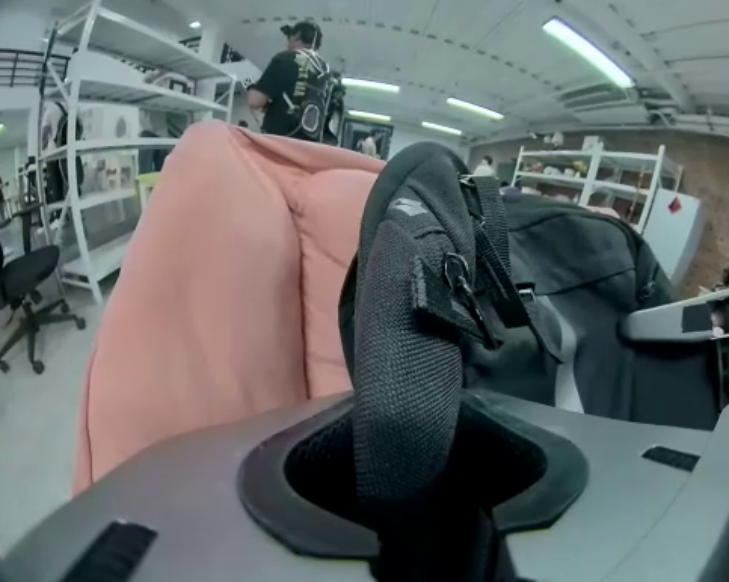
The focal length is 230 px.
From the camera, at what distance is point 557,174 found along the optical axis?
271.0cm

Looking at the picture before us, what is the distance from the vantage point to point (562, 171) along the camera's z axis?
8.829 ft

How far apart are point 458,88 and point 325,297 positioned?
5398 mm

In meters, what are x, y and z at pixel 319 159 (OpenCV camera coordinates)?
(-0.057, -0.151, 0.244)

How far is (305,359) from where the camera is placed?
23.4 centimetres

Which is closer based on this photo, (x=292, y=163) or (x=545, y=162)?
(x=292, y=163)

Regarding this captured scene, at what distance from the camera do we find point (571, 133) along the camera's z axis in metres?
2.608

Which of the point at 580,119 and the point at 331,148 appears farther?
the point at 580,119

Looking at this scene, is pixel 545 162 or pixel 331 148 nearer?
pixel 331 148

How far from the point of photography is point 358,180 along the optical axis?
0.760 ft

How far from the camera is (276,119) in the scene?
106.4cm

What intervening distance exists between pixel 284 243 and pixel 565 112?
5.346 m

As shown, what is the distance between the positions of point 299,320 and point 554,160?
4.944 m

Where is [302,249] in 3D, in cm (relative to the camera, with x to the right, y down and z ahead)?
(-6.3, -4.1, 23.0)

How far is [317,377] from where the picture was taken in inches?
9.05

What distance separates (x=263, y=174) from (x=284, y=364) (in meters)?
0.186

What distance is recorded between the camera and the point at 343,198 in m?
0.222

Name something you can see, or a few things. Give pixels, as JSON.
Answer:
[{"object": "black padded strap", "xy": [405, 330]}]
